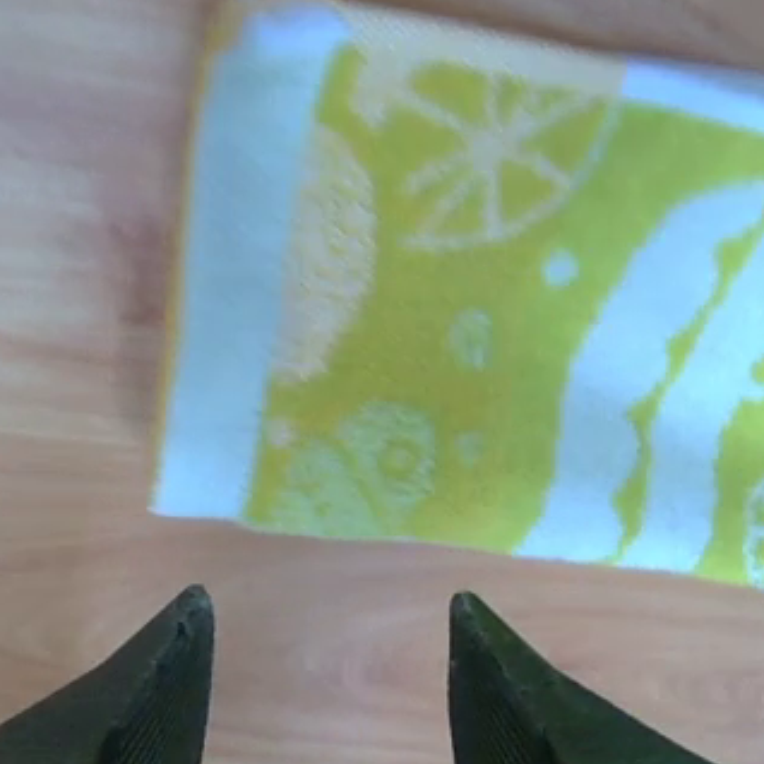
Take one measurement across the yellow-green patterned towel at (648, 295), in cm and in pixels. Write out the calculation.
Actual span ≈ 11.7 cm
Edge pixels: (618, 563), (675, 66)
Span in pixels = √((675 − 618)² + (563 − 66)²) = 500 px
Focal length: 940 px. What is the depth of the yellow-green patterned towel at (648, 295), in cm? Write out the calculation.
Depth = focal length × actual span / span in pixels = 940 × 11.7 / 500 = 22.0 cm
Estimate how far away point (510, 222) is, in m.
0.199
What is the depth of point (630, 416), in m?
0.232
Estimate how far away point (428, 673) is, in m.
0.288
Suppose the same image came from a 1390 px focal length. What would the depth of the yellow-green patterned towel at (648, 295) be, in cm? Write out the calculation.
Depth = focal length × actual span / span in pixels = 1390 × 11.7 / 500 = 32.5 cm
